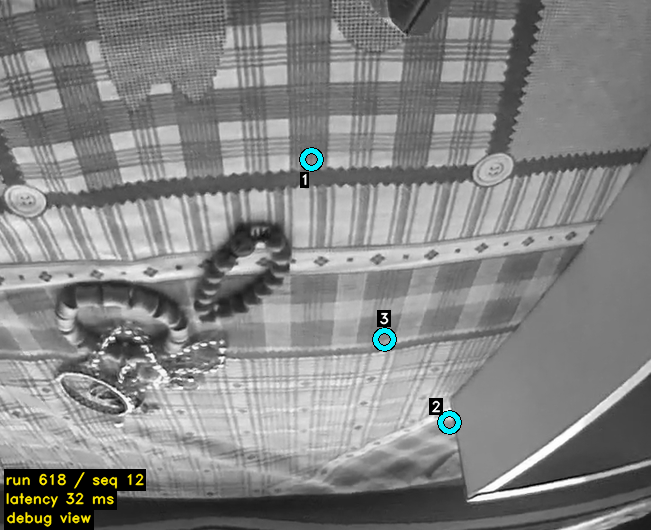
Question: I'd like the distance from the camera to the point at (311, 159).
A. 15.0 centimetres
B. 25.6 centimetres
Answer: B

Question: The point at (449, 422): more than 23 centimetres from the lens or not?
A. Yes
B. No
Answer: A

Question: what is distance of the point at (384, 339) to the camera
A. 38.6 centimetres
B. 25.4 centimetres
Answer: A

